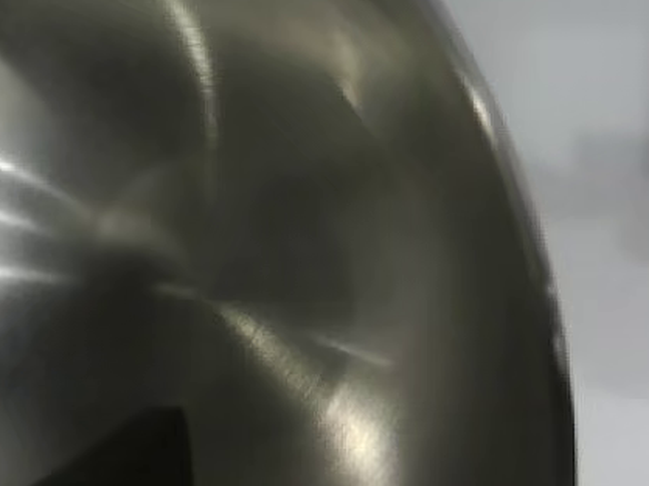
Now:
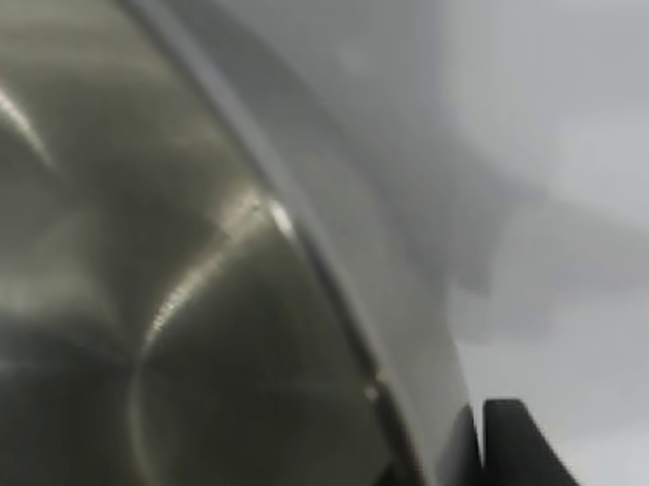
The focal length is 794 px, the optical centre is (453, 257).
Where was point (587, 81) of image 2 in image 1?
[572, 121]
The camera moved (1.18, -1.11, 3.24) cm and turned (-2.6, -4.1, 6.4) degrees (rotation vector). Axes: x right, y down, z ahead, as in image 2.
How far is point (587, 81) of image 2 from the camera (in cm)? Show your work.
In image 1: (572, 121)
Lens distortion: small
With the camera's turn undone = (572, 121) rotated by (2.6, 4.1, -6.4) degrees = (614, 66)
Shift in x = 614 - 587 = 27 px
Pixels from centre = 614 - 453 = 161 px
Depth = (focal length * move right - pixels from centre * move ahead) / shift = (794 * 1.18 - 161 * 3.24) / 27 = (936.92 - 521.64) / 27 = 415.28 / 27 = 15.4 cm
